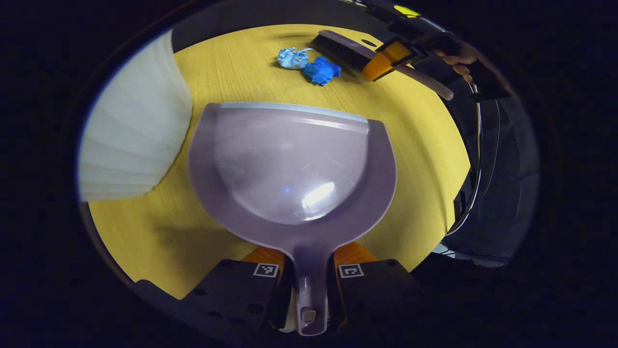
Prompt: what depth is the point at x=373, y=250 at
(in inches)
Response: I'd say 7.1 inches.

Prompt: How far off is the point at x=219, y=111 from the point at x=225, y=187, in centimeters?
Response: My estimate is 8.4 centimeters.

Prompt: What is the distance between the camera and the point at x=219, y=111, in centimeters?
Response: Around 12.1 centimeters.

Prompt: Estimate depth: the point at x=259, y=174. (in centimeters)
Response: 13.3 centimeters.

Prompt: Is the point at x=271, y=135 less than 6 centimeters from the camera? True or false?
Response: false

